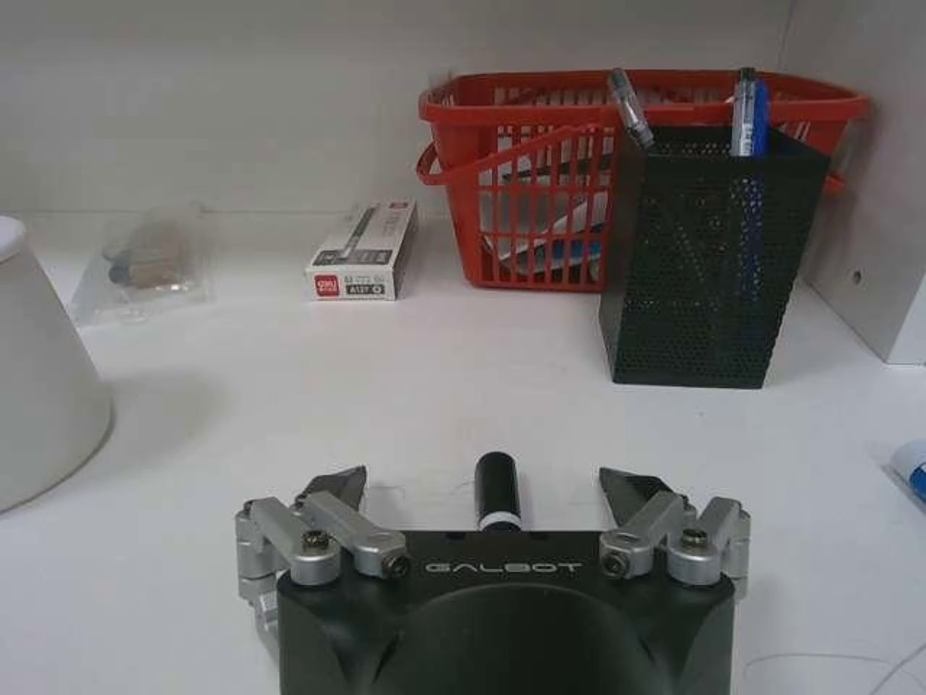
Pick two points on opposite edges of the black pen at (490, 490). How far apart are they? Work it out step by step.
True size ≈ 1.5 cm
Edges: (475, 490), (517, 490)
Size in the image = 517 - 475 = 42 px
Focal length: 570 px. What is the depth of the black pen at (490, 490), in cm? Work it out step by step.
Depth = focal length · true size / size in the image = 570 · 1.5 / 42 = 20.4 cm
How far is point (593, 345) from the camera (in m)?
0.312
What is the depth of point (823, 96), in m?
0.344
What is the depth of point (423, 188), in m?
0.502
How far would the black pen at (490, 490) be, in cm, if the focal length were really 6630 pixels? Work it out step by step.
Depth = focal length · true size / size in the image = 6630 · 1.5 / 42 = 236.8 cm
